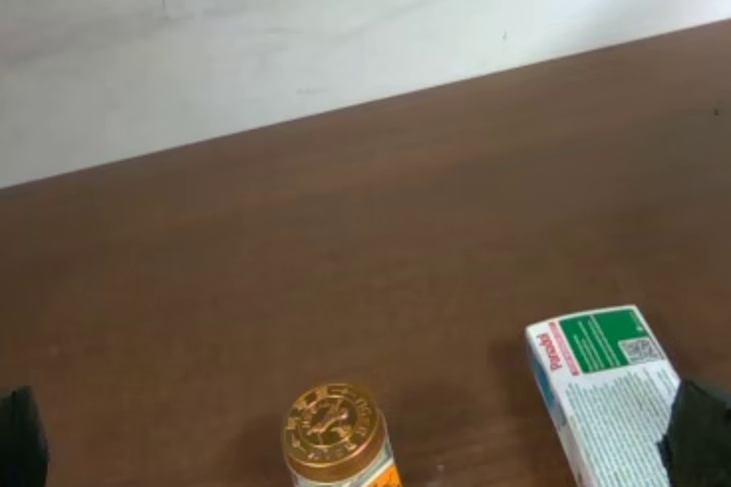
Measured from the fingertips, the small gold-lidded jar is 15cm away.
Depth-wise, along the approach, the box located at (x=600, y=364) lies in front of the fingers by 14cm.
The lateral move that lines the hand up with the box located at (x=600, y=364) is 10cm to the right.
